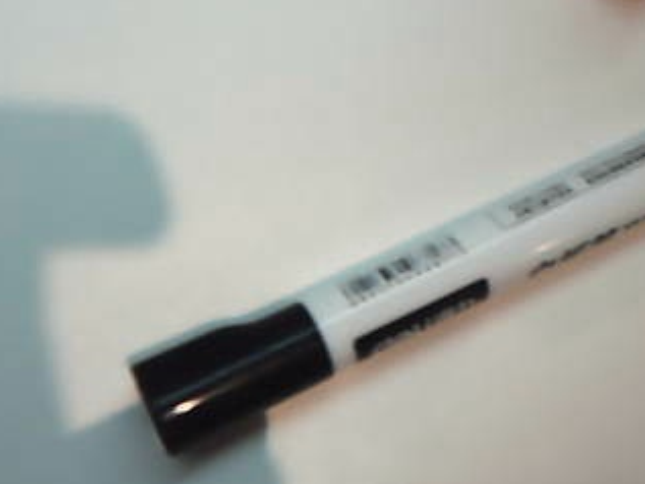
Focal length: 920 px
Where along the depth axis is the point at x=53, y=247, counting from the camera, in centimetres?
Around 16.4 cm
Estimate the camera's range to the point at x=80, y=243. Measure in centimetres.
Around 16.5 cm
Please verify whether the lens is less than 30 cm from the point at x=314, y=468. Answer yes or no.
Yes
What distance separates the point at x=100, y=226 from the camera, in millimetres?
Around 166 mm
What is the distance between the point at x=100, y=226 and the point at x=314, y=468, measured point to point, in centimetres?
Around 5.8 cm
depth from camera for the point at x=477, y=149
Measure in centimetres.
Around 18.2 cm
